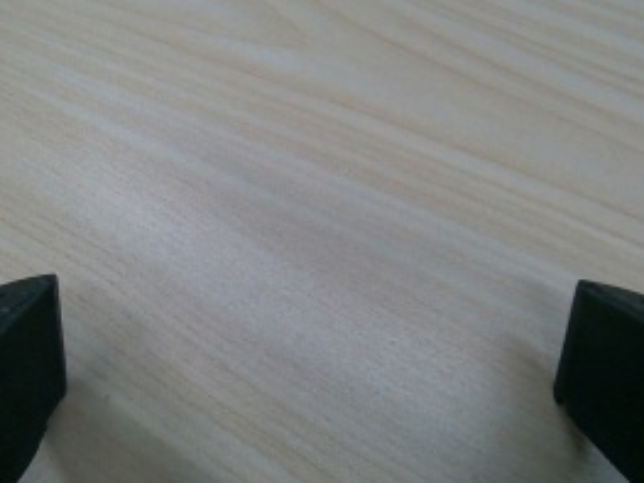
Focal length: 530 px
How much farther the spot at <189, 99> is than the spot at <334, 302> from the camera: 2.2 cm.
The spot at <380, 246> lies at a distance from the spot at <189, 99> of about 6.0 cm.
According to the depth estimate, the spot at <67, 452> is 8.9 cm from the camera.
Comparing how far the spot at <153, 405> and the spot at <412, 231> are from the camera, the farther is the spot at <412, 231>.
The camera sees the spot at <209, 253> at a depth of 11.0 cm.
